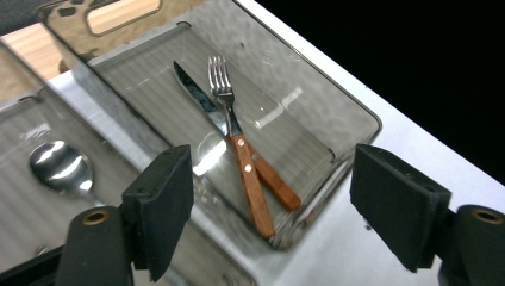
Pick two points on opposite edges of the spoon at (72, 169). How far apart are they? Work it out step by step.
True size ≈ 3.7 cm
Edge pixels: (58, 193), (83, 152)
Apparent size = sqrt((83 - 58)^2 + (193 - 152)^2) = 48 px
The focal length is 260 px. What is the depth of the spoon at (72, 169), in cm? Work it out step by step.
Depth = focal length * true size / apparent size = 260 * 3.7 / 48 = 20.0 cm
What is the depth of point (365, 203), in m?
0.093
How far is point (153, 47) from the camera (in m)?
0.306
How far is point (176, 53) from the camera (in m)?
0.311
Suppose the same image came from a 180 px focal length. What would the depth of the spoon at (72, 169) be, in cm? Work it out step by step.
Depth = focal length * true size / apparent size = 180 * 3.7 / 48 = 13.9 cm
